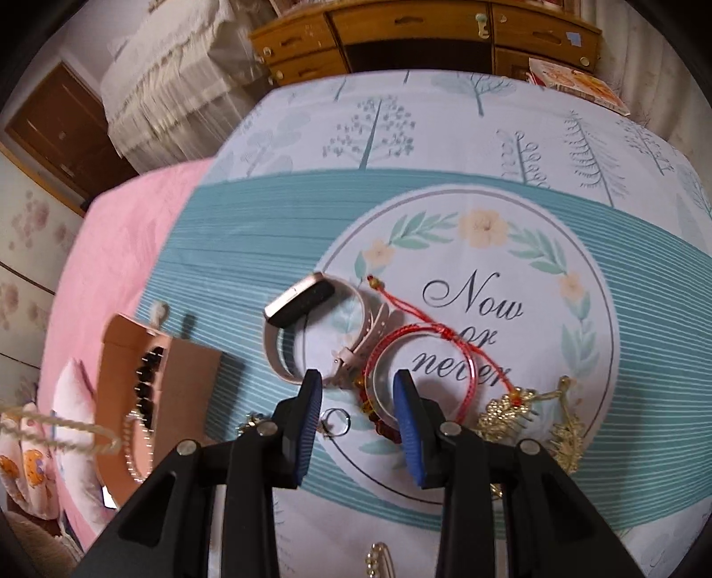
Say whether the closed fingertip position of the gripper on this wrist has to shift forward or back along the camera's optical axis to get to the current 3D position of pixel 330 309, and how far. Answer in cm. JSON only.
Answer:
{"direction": "forward", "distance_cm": 3.8}

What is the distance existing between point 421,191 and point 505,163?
75 millimetres

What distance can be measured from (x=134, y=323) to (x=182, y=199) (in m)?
0.461

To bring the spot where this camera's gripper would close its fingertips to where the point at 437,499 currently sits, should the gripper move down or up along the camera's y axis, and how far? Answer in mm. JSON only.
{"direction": "down", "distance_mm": 66}

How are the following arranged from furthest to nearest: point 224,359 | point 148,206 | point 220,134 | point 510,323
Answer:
point 220,134
point 148,206
point 224,359
point 510,323

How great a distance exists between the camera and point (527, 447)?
6.4 centimetres

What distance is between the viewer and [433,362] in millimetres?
139

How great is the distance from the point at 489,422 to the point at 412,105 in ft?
0.915

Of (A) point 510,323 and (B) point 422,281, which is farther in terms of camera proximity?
(B) point 422,281

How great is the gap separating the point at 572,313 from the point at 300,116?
331 millimetres

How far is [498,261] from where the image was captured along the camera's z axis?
0.479 feet

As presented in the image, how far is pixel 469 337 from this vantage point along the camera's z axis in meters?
0.138

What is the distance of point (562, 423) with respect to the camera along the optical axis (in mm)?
106

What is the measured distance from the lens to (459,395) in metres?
0.130

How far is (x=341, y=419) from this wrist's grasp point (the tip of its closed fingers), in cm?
3.2

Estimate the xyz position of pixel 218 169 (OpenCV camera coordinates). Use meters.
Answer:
(-0.171, -0.169, 0.273)

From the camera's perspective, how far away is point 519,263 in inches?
5.58

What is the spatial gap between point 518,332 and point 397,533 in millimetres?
132

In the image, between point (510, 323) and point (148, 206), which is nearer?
point (510, 323)

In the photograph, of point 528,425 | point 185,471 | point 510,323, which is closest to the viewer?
point 185,471

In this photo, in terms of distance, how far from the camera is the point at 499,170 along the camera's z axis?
0.165 meters

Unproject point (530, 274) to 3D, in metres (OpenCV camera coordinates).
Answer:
(0.103, -0.019, 0.138)

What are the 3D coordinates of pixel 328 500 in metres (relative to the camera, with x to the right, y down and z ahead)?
(-0.016, 0.112, 0.128)

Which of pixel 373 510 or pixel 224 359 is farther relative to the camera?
pixel 224 359

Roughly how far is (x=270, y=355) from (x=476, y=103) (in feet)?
0.956

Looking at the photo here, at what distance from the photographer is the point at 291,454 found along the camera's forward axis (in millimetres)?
71

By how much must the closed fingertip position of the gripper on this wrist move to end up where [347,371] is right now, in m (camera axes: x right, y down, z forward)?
(-0.006, -0.003, 0.010)
